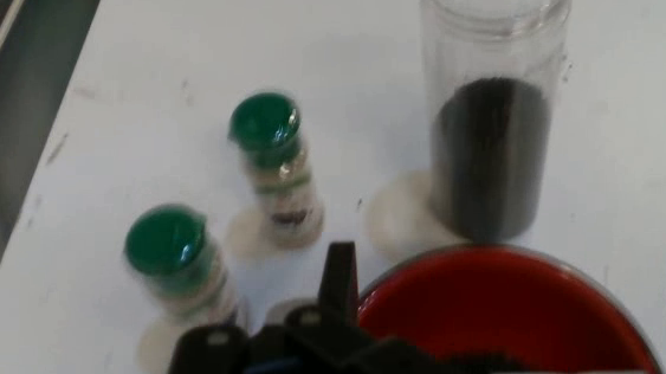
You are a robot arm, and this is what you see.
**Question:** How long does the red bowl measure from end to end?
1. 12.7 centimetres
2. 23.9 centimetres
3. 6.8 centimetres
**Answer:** 1

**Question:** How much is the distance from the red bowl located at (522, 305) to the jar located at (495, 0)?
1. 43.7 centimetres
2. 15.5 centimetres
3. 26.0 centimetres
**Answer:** 2

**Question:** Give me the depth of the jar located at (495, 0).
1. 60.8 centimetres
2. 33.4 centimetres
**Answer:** 2

